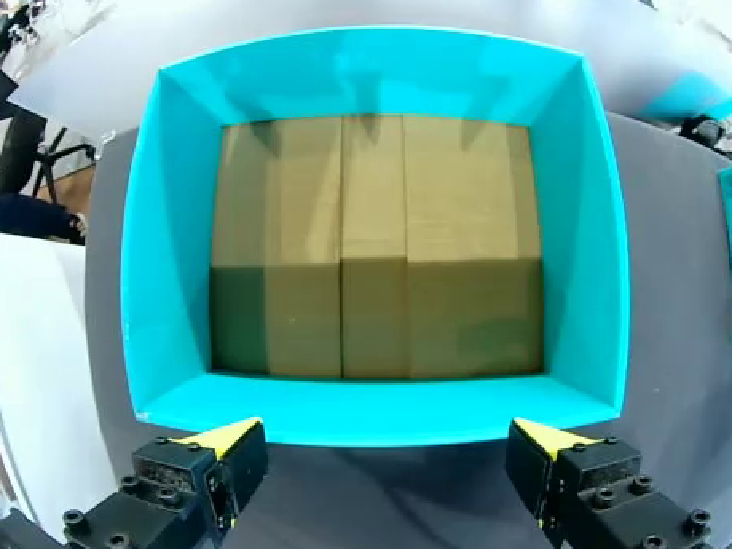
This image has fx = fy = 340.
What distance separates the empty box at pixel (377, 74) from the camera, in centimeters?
27.3cm
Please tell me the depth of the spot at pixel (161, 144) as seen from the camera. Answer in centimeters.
24.3cm
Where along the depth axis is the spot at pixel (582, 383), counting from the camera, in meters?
0.233m
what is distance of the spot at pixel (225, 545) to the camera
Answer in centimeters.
32.6cm
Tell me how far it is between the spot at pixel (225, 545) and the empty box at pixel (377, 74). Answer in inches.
23.4in
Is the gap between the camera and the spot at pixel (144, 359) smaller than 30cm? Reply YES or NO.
YES
